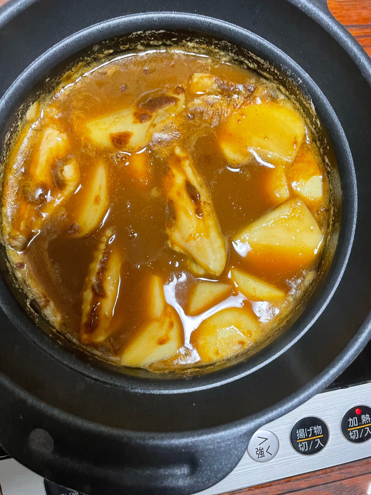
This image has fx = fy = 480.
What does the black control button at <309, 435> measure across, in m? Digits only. 0.025
